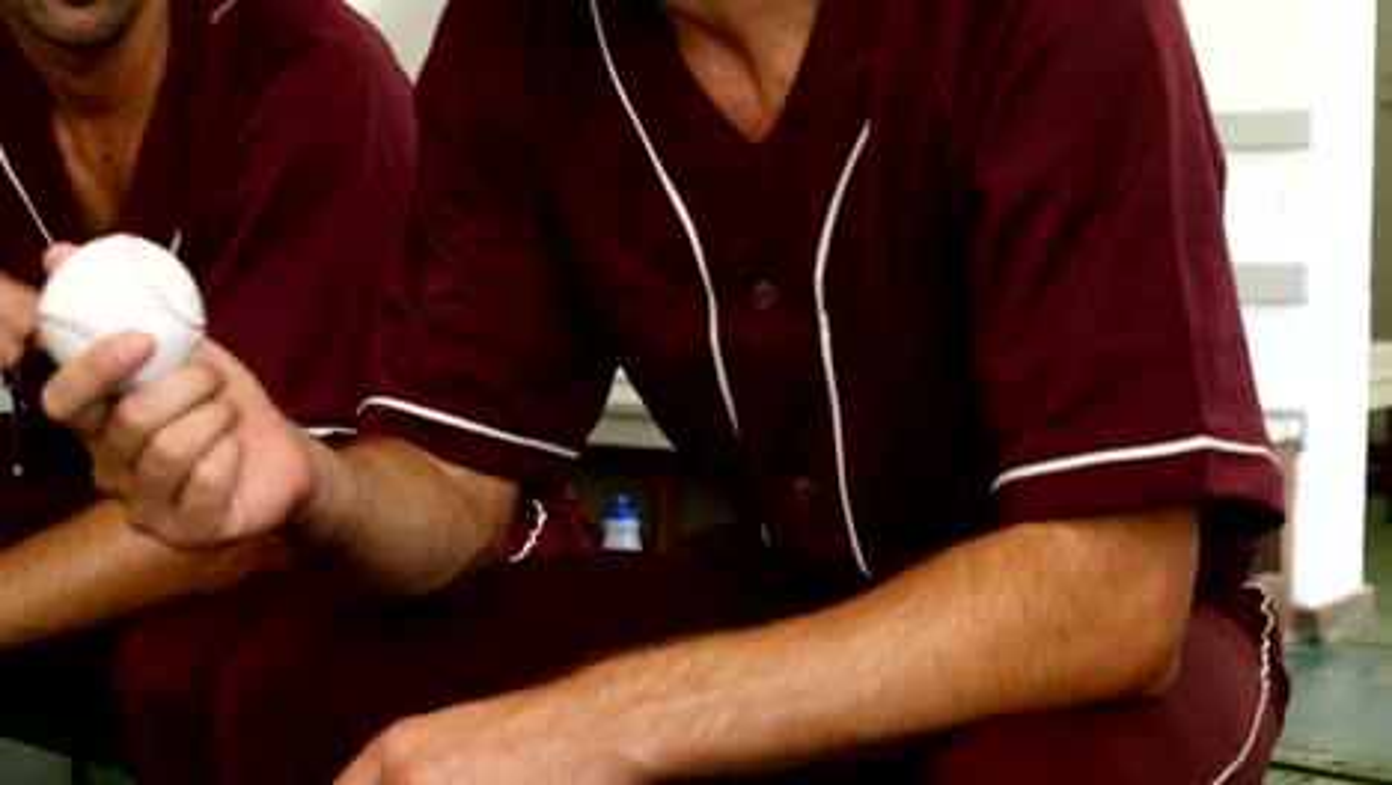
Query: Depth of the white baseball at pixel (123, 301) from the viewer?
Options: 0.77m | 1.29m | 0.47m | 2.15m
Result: 1.29m
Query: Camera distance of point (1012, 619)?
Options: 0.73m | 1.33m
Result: 1.33m
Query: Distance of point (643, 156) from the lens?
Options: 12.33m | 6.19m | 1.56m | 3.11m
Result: 1.56m
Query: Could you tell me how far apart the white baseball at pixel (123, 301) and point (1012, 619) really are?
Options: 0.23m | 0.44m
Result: 0.44m
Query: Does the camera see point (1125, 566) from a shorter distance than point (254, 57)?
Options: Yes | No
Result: Yes
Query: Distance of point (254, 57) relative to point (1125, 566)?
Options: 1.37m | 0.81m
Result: 0.81m
